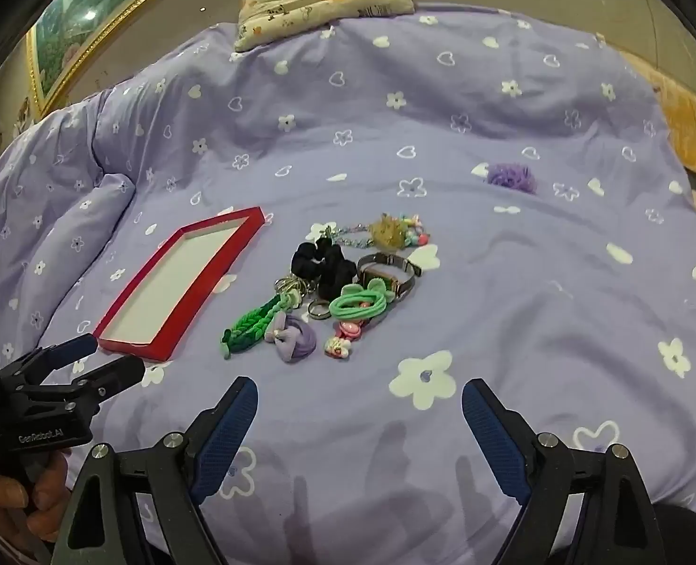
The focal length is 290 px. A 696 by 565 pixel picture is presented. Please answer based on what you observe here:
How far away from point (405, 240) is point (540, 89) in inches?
18.82

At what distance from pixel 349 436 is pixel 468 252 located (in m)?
0.21

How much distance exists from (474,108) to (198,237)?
592mm

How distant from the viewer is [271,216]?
18.21 inches

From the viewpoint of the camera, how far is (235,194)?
1.861ft

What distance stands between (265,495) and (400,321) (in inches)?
6.48

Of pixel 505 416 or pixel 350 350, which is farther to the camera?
pixel 350 350

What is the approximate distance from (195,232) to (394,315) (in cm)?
45.1

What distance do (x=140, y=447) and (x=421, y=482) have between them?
0.22m

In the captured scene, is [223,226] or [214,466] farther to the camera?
[223,226]

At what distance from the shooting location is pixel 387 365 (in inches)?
7.54

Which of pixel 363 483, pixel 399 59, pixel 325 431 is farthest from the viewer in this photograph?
pixel 399 59

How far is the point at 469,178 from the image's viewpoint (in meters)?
0.40

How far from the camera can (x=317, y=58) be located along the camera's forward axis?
517 millimetres

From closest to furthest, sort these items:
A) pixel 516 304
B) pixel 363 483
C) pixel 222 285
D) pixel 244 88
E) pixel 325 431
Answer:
pixel 363 483, pixel 325 431, pixel 516 304, pixel 222 285, pixel 244 88

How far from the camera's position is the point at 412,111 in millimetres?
517

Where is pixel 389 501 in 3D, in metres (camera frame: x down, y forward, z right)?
(0.120, 0.125, 0.022)

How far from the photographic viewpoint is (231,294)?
32.3cm

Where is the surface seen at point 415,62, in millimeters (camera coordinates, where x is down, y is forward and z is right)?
(-459, 461, 132)

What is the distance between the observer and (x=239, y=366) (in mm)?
220

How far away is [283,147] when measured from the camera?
592 millimetres

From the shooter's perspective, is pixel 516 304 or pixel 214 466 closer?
pixel 214 466

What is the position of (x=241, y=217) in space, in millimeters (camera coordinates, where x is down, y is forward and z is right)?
(-114, 467, -183)
